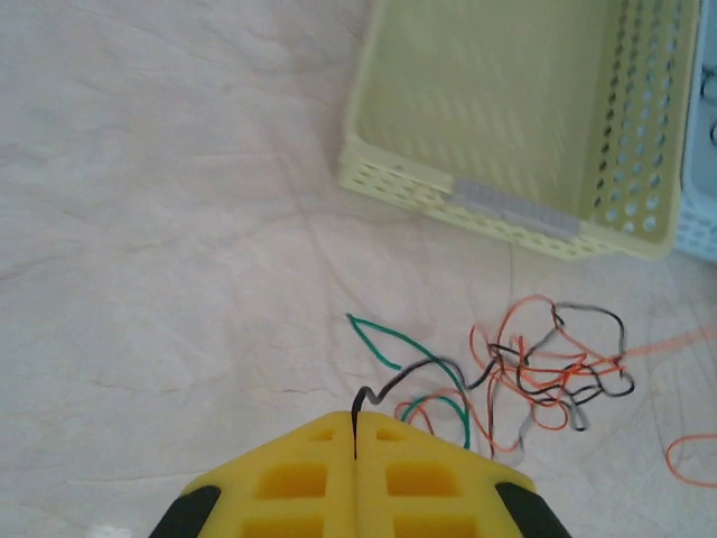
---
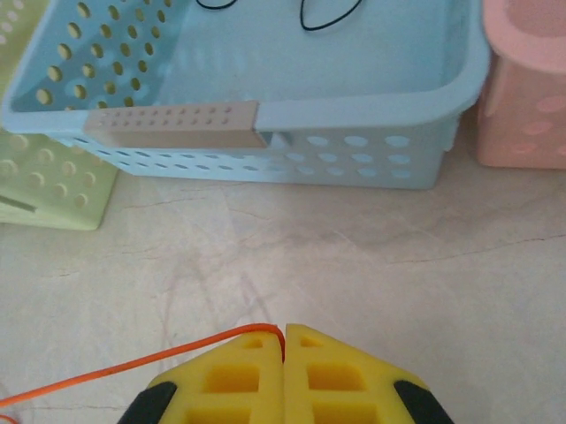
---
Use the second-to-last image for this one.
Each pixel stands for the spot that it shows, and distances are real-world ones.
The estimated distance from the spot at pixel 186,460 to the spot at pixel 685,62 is 40.5 cm.
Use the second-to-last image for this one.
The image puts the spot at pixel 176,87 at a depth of 29.2 cm.
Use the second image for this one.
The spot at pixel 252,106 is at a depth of 11.2 cm.
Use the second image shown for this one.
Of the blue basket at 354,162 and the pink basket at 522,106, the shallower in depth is the pink basket.
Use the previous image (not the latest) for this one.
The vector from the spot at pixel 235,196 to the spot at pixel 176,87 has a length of 8.4 cm.
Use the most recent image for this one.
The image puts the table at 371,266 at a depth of 16.5 cm.
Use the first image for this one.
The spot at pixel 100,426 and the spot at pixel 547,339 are 30.2 cm apart.
